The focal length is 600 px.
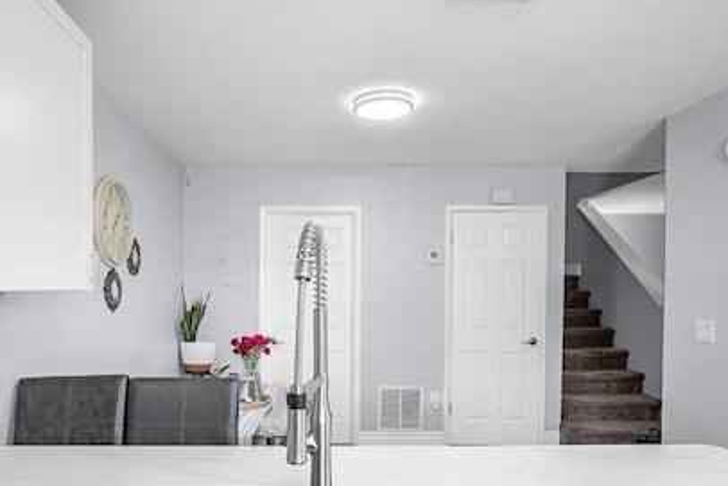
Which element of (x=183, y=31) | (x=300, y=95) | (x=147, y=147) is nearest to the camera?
(x=183, y=31)

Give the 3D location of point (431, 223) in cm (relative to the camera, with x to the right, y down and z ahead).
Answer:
(53, -15, 493)

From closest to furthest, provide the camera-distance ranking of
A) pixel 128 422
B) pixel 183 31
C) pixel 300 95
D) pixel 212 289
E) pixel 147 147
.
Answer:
pixel 128 422, pixel 183 31, pixel 300 95, pixel 147 147, pixel 212 289

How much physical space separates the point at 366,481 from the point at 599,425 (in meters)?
4.29

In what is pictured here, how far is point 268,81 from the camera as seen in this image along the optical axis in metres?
2.87

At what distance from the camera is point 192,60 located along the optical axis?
8.46 ft

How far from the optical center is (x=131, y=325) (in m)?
3.33

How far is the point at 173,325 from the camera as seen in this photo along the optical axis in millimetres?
4281

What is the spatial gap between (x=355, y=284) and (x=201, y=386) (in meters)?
2.93

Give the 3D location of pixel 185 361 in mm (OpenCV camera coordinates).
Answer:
(-1269, 840, 4088)

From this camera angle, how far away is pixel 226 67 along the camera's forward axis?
2.66m

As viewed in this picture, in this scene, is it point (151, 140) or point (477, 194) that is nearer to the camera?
point (151, 140)

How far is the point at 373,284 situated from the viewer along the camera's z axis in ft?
15.9

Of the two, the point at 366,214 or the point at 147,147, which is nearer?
the point at 147,147

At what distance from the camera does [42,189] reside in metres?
1.48

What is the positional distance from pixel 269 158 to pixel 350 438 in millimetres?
2326

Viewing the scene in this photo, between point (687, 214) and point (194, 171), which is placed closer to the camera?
point (687, 214)

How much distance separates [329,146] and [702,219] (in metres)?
2.25

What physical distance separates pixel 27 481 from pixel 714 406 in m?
3.22

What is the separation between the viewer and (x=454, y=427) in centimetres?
479

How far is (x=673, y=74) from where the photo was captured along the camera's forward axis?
2.94 m

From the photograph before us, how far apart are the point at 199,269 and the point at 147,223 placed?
42.8 inches

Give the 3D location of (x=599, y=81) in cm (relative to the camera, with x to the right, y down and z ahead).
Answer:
(110, -75, 299)
